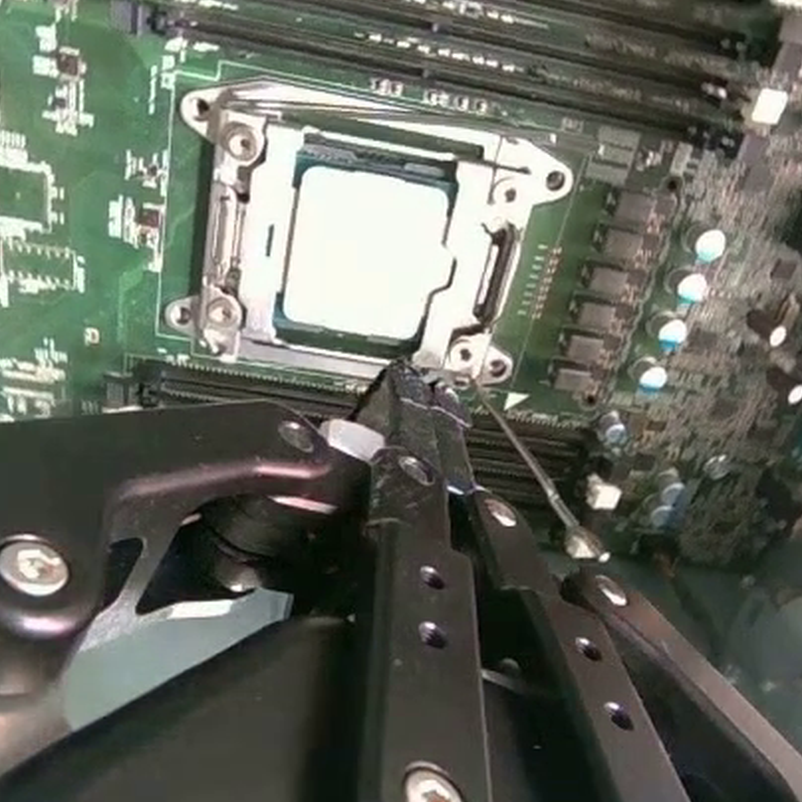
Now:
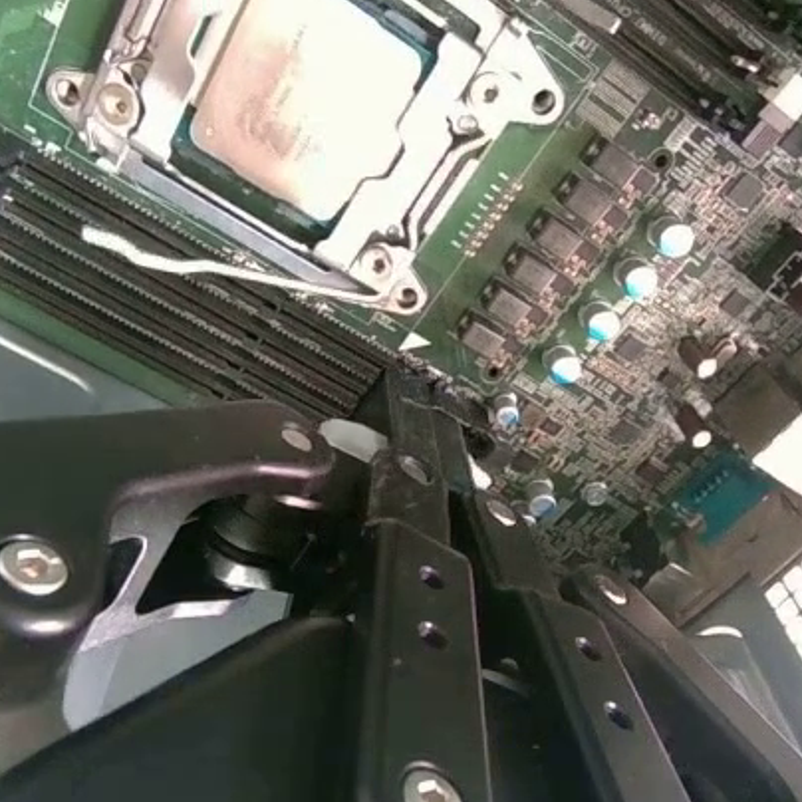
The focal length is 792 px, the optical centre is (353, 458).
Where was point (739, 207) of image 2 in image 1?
[756, 193]
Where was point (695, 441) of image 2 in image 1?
[791, 397]
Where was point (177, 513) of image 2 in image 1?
on the gripper
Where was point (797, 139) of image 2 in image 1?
[786, 123]
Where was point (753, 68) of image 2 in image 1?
[723, 93]
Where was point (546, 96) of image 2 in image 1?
[556, 175]
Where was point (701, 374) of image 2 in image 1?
[774, 342]
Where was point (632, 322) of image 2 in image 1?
[697, 318]
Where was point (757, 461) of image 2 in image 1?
out of view
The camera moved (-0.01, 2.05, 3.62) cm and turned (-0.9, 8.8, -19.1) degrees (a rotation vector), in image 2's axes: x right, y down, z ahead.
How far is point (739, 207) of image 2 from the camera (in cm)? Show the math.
Match in image 1: (756, 193)
Lens distortion: small
Corrected for the turn = (756, 193) rotated by (0.9, -8.8, 19.1) degrees = (677, 316)
Shift in y = 316 - 207 = 109 px
Pixels from centre = 316 - 458 = -142 px
Depth = (focal length * move down - pixels from centre * move ahead) / shift = (792 * 2.05 - (-142) * 3.62) / 109 = (1623.6 - (-514.04)) / 109 = 2137.64 / 109 = 19.6 cm
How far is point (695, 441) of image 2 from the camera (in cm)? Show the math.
Match in image 1: (791, 397)
Lens distortion: small
Corrected for the turn = (791, 397) rotated by (0.9, -8.8, 19.1) degrees = (644, 507)
Shift in y = 507 - 441 = 66 px
Pixels from centre = 507 - 458 = 49 px
Depth = (focal length * move down - pixels from centre * move ahead) / shift = (792 * 2.05 - 49 * 3.62) / 66 = (1623.6 - 177.38) / 66 = 1446.22 / 66 = 21.9 cm
